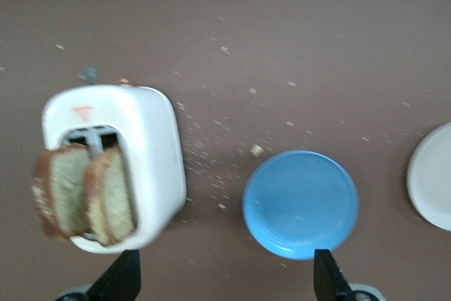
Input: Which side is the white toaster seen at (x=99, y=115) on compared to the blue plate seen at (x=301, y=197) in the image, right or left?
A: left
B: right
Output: A
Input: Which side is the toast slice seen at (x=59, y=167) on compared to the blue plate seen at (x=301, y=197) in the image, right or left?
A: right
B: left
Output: B
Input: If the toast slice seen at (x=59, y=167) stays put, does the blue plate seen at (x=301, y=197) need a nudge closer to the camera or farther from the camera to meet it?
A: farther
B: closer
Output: B
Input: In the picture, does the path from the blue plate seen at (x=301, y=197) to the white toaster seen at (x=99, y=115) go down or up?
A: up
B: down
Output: A
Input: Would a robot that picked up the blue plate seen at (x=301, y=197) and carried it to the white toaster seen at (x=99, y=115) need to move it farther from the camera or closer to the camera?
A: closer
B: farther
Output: A
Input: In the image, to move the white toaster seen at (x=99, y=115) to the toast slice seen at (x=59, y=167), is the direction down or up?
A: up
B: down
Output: B
